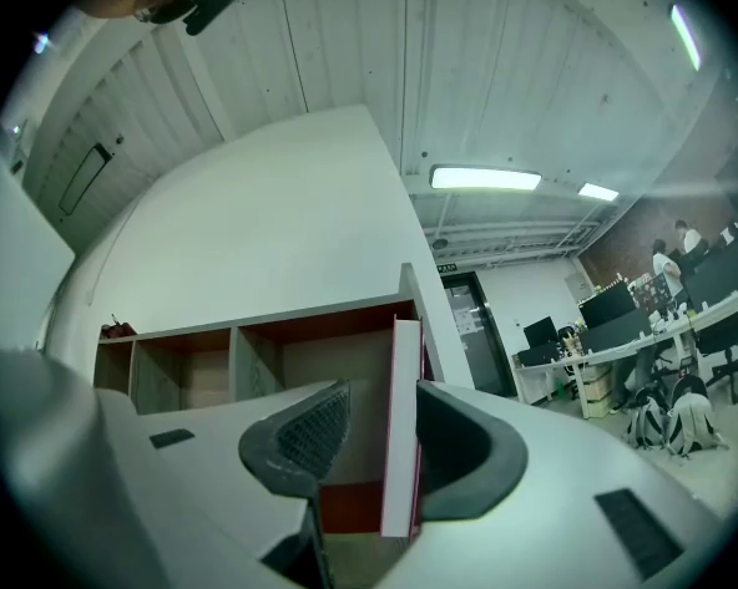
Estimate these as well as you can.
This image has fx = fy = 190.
Depth reading at the spot at (x=291, y=345)? I need it in mm. Just the number.
=> 350
How far off is the spot at (x=524, y=356) from whoever took this picture? I need it in mm. Just the number.
=> 2433
Out of the spot at (x=314, y=255) and the spot at (x=338, y=160), which is closer in?
=> spot at (x=314, y=255)
distance from the spot at (x=338, y=160) to the spot at (x=291, y=345)? I need it in mm. Just the number.
=> 690
The spot at (x=498, y=329) or the spot at (x=294, y=369), which one's closer?
=> spot at (x=294, y=369)
Distance of the spot at (x=403, y=133) from the lens? I need it in mm. Just the number.
=> 1280
